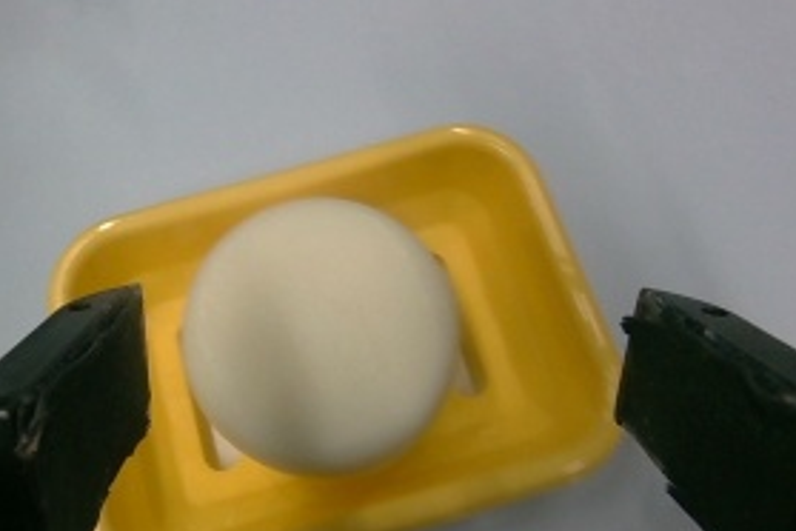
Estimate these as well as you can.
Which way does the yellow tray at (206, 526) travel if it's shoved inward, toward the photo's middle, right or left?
right
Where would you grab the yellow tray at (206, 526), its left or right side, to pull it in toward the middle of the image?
right
